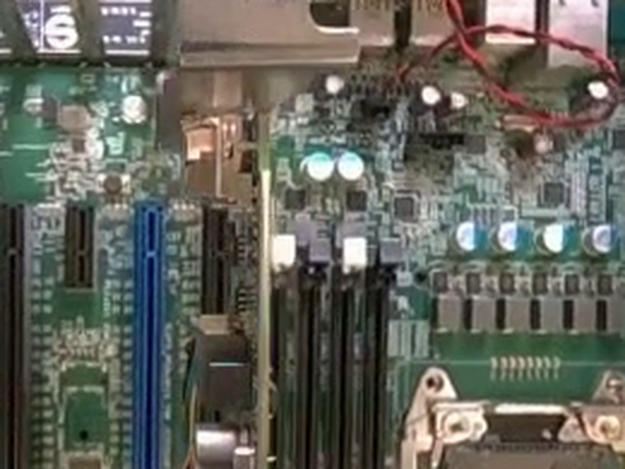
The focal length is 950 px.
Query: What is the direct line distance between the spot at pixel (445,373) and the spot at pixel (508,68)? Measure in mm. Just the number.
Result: 93
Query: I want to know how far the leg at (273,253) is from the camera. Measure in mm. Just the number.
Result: leg not found
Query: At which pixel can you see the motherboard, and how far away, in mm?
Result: (73,455), 276 millimeters
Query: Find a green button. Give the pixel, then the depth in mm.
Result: not in the image
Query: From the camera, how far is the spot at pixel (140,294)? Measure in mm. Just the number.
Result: 277
